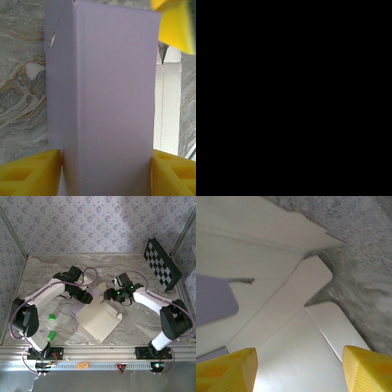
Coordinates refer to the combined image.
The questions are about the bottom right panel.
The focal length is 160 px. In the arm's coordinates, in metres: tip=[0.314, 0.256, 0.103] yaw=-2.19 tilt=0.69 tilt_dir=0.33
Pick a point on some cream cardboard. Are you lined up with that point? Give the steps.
Cream cardboard: pixel (290, 351)
Spot straight below the gripper: (345, 323)
Offset right in the picture ≈ -0.072 m
Offset up in the picture ≈ -0.045 m
Picture right, in the arm's axes = (cos(yaw), sin(yaw)) = (cos(-2.19), sin(-2.19)) = (-0.580, -0.814)
Picture up, in the arm's axes = (-sin(yaw), cos(yaw)) = (0.814, -0.580)
Move = offset right × picture right + offset up × picture up = -0.072 × (-0.580, -0.814) + (-0.045) × (0.814, -0.580) = (0.005, 0.085) m
Goal = tip + move = (0.314, 0.256) + (0.005, 0.085) = (0.319, 0.341) m
Distance to move = √(0.005² + 0.085²) = 0.085 m
Lined up (within 0.02 m)? 0.085 ≥ 0.02, so no
